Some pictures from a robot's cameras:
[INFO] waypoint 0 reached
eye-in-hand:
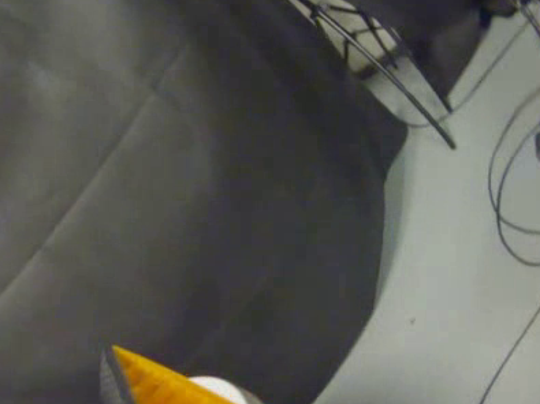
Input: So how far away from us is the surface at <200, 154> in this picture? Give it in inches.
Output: 25.9 inches.
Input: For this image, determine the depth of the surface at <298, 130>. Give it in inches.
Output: 29.6 inches.
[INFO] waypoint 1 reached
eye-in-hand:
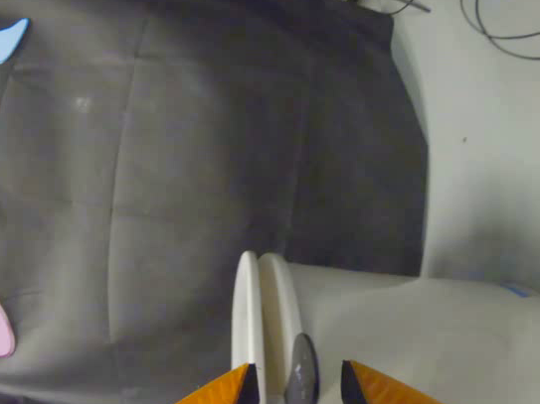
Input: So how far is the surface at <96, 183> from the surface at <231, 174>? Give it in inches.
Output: 9.7 inches.
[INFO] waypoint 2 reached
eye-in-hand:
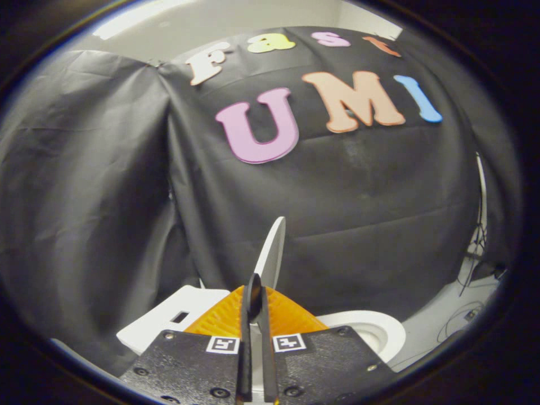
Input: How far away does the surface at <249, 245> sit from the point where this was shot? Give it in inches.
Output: 23.8 inches.
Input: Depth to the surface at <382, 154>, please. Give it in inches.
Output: 19.6 inches.
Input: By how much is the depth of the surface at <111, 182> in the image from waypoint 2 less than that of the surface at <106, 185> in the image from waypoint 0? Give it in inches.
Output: 8.1 inches.
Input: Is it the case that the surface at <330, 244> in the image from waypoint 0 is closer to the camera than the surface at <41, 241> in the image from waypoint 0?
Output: No.
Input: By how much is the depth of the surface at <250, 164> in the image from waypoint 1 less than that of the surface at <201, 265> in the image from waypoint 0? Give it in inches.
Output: 5.4 inches.
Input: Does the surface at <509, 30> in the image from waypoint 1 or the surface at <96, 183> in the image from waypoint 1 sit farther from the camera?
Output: The surface at <96, 183> in the image from waypoint 1.
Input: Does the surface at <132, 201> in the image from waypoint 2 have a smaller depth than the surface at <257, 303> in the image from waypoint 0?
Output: Yes.
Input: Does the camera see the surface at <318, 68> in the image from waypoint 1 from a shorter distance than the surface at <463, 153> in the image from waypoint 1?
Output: No.
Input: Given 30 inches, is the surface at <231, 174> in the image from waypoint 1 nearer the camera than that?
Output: Yes.
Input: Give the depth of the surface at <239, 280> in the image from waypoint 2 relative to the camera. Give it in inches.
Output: 24.1 inches.
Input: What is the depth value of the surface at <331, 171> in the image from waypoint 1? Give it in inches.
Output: 20.9 inches.
